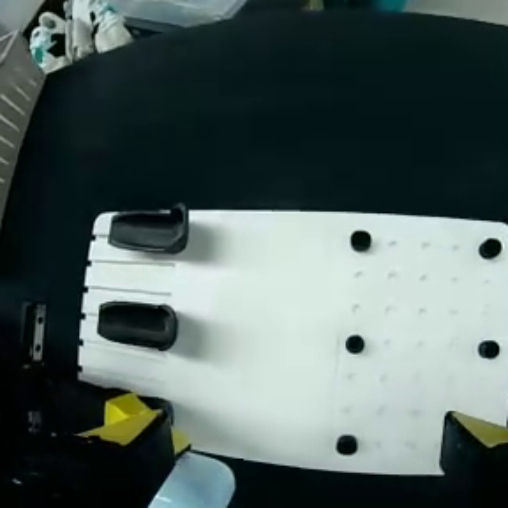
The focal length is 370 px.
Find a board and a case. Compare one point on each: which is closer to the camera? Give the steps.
Board: at (415, 297), depth ≈ 21.3 cm
Case: at (191, 496), depth ≈ 12.3 cm
Depths: 12.3 < 21.3
Closer: case
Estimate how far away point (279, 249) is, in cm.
22.9
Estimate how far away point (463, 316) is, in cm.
20.8
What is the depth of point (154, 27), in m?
0.448
